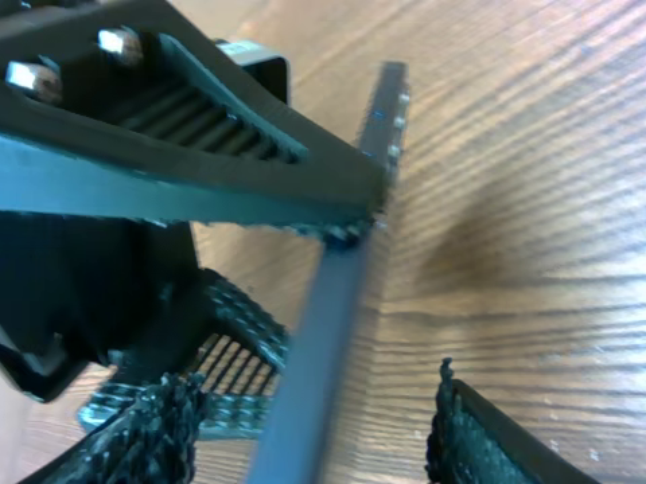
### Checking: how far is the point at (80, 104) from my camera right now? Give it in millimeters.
81 millimeters

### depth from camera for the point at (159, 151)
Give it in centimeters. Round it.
7 centimeters

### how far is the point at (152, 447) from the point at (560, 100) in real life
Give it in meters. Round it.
0.21 meters

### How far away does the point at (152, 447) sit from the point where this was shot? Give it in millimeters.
70 millimeters

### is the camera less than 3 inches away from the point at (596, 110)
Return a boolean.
false

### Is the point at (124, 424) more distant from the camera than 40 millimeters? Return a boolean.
true

